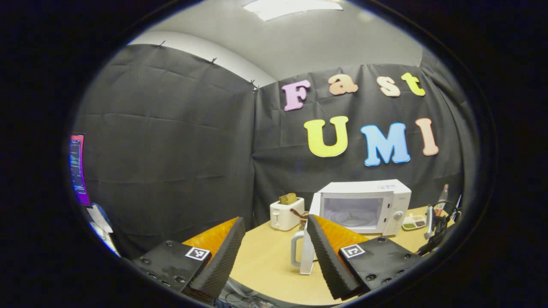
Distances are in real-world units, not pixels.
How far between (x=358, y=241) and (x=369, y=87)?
1.282m

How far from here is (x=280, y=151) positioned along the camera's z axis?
3.781 ft

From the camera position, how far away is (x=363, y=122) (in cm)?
82.8

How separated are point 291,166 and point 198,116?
2.798 feet

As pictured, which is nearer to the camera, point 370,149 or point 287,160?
point 370,149

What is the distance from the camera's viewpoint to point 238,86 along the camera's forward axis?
127.0 centimetres

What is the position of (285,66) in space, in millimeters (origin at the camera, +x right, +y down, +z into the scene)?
(252, -2158, 2287)

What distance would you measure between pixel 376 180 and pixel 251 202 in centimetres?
103.4

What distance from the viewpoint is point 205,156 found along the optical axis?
2.876ft

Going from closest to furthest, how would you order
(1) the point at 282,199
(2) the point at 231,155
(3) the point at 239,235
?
(3) the point at 239,235
(1) the point at 282,199
(2) the point at 231,155

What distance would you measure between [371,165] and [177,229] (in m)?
1.383

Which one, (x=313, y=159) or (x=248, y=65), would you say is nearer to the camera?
(x=313, y=159)

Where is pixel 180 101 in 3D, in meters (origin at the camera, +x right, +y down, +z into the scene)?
(-0.673, -0.454, 0.747)

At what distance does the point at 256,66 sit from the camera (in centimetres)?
232.1

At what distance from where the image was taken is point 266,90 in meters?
1.393

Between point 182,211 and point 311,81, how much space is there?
63.63 inches

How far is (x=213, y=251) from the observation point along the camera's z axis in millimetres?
69

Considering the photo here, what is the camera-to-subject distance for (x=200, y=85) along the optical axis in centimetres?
88.6

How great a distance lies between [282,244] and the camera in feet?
1.693

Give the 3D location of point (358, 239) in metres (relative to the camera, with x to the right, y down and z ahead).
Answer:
(0.068, 0.076, 0.075)

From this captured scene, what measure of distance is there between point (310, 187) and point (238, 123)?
87.3 cm

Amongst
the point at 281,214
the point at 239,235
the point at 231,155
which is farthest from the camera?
the point at 231,155

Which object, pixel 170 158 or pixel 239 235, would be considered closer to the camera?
pixel 239 235
